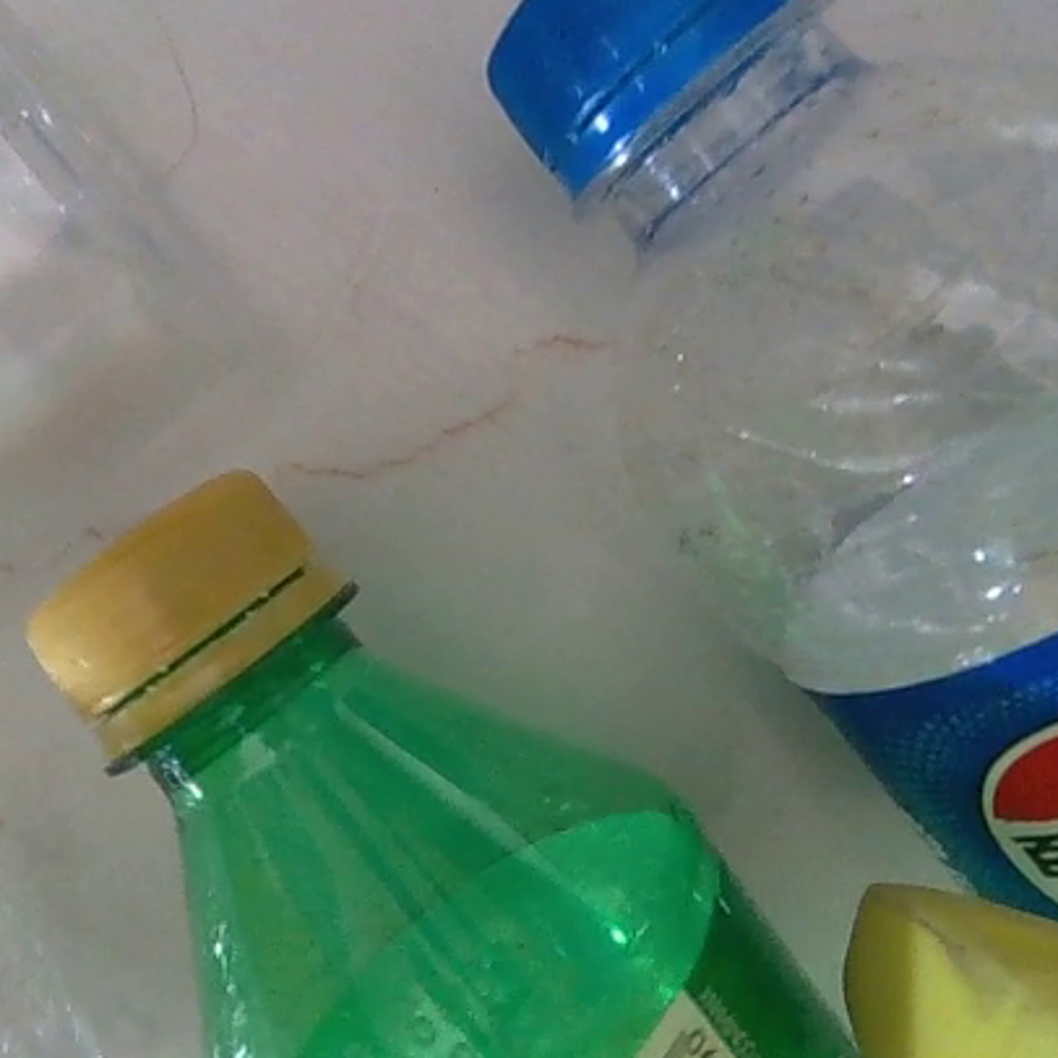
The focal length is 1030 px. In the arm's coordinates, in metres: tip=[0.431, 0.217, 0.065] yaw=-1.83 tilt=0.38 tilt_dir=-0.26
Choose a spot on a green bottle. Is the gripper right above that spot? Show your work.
Green bottle: at (488, 968)
Going straight down, the gripper lands at: (403, 929)
Error right in the picture ≈ 0.007 m
Error up in the picture ≈ 0.000 m
Picture right, in the arm's axes = (cos(yaw), sin(yaw)) = (cos(-1.83), sin(-1.83)) = (-0.256, -0.967)
Picture up, in the arm's axes = (-sin(yaw), cos(yaw)) = (0.967, -0.256)
Move = error right * picture right + error up * picture up = 0.007 * (-0.256, -0.967) + 0.000 * (0.967, -0.256) = (-0.002, -0.007) m
New position = tip + move = (0.431, 0.217) + (-0.002, -0.007) = (0.429, 0.210) m
Length of the move = sqrt((-0.002)^2 + (-0.007)^2) = 0.007 m
Lined up (within 0.02 m)? 0.007 < 0.02, so yes
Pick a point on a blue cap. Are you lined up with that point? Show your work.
Blue cap: at (629, 22)
Going straight down, the gripper lands at: (403, 929)
Error right in the picture ≈ 0.019 m
Error up in the picture ≈ 0.082 m
Picture right, in the arm's axes = (cos(yaw), sin(yaw)) = (cos(-1.83), sin(-1.83)) = (-0.256, -0.967)
Picture up, in the arm's axes = (-sin(yaw), cos(yaw)) = (0.967, -0.256)
Move = error right * picture right + error up * picture up = 0.019 * (-0.256, -0.967) + 0.082 * (0.967, -0.256) = (0.074, -0.039) m
New position = tip + move = (0.431, 0.217) + (0.074, -0.039) = (0.505, 0.178) m
Length of the move = sqrt(0.074^2 + (-0.039)^2) = 0.084 m
Lined up (within 0.02 m)? 0.084 >= 0.02, so no
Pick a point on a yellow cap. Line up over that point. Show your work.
Yellow cap: at (217, 577)
Going straight down, the gripper lands at: (403, 929)
Error right in the picture ≈ -0.017 m
Error up in the picture ≈ 0.032 m
Picture right, in the arm's axes = (cos(yaw), sin(yaw)) = (cos(-1.83), sin(-1.83)) = (-0.256, -0.967)
Picture up, in the arm's axes = (-sin(yaw), cos(yaw)) = (0.967, -0.256)
Move = error right * picture right + error up * picture up = -0.017 * (-0.256, -0.967) + 0.032 * (0.967, -0.256) = (0.035, 0.008) m
New position = tip + move = (0.431, 0.217) + (0.035, 0.008) = (0.466, 0.225) m
Length of the move = sqrt(0.035^2 + 0.008^2) = 0.036 m
Lined up before moving (within 0.02 m)? 0.036 >= 0.02, so no
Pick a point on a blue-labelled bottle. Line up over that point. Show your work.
Blue-labelled bottle: at (923, 394)
Going straight down, the gripper lands at: (403, 929)
Error right in the picture ≈ 0.042 m
Error up in the picture ≈ 0.047 m
Picture right, in the arm's axes = (cos(yaw), sin(yaw)) = (cos(-1.83), sin(-1.83)) = (-0.256, -0.967)
Picture up, in the arm's axes = (-sin(yaw), cos(yaw)) = (0.967, -0.256)
Move = error right * picture right + error up * picture up = 0.042 * (-0.256, -0.967) + 0.047 * (0.967, -0.256) = (0.035, -0.053) m
New position = tip + move = (0.431, 0.217) + (0.035, -0.053) = (0.466, 0.164) m
Length of the move = sqrt(0.035^2 + (-0.053)^2) = 0.064 m
Lined up before moving (within 0.02 m)? 0.064 >= 0.02, so no
